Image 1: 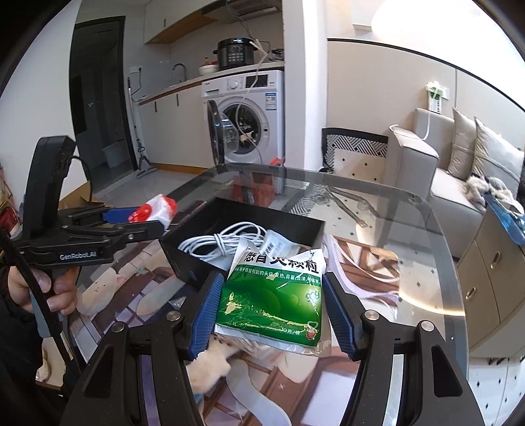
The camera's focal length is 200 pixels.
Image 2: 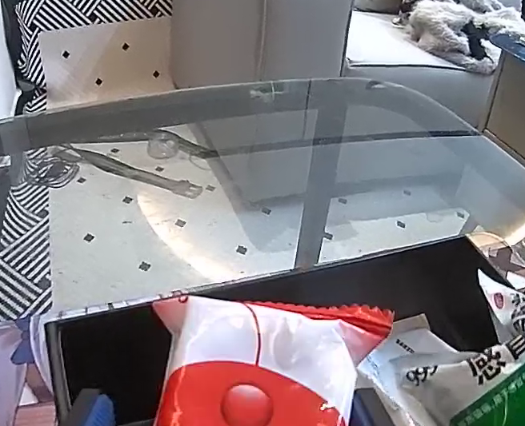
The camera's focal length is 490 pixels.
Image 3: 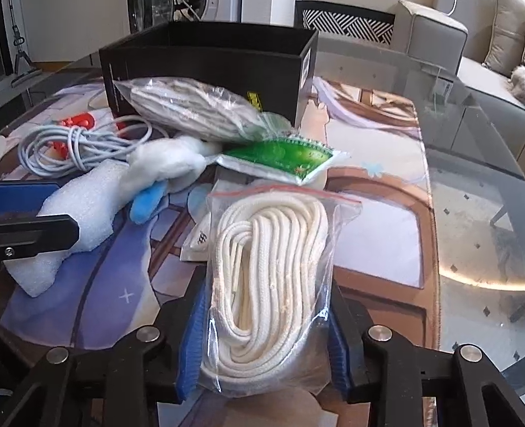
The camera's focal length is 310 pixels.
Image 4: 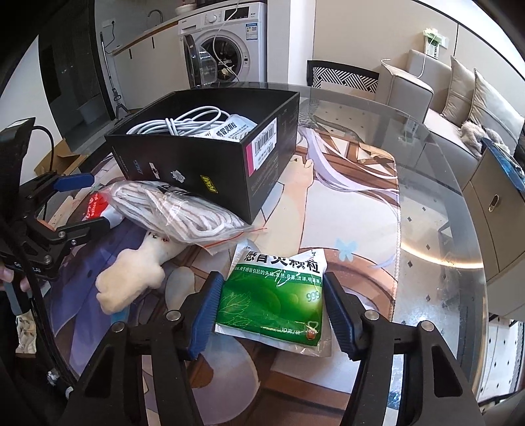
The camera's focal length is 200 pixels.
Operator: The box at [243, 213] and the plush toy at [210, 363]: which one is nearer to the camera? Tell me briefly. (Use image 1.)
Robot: The plush toy, I think.
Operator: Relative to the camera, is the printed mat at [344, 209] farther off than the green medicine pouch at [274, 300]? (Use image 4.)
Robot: yes
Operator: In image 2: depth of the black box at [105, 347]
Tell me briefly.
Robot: I'd say 15.9 centimeters.
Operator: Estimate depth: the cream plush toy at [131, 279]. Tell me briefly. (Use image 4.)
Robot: Close to 9.1 centimeters.
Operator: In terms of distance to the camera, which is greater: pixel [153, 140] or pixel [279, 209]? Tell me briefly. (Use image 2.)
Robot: Pixel [153, 140] is deeper.
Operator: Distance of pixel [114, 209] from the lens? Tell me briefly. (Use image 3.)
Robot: Looks like 16.6 centimeters.
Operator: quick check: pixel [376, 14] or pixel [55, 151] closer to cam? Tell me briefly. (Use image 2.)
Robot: Pixel [55, 151] is nearer the lens.
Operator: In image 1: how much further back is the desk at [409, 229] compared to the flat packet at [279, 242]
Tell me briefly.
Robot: 7.3 centimeters more distance.
